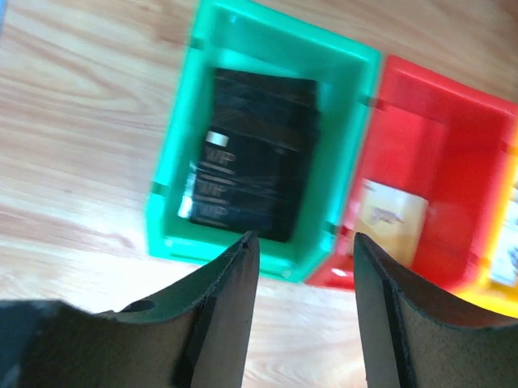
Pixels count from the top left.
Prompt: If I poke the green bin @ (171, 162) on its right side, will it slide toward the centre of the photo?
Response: No

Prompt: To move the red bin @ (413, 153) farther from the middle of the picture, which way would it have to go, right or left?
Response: Right

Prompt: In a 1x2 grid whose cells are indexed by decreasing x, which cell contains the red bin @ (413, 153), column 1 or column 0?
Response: Column 0

